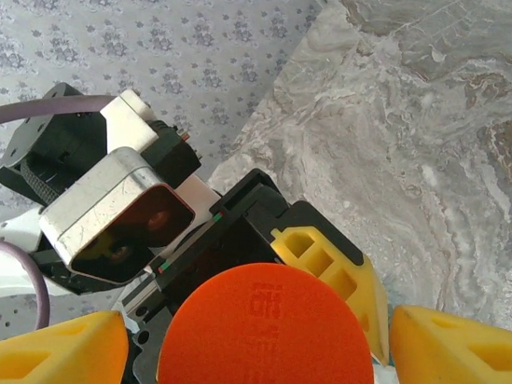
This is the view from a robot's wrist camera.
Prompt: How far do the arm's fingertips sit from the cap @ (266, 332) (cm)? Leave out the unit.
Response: 1.1

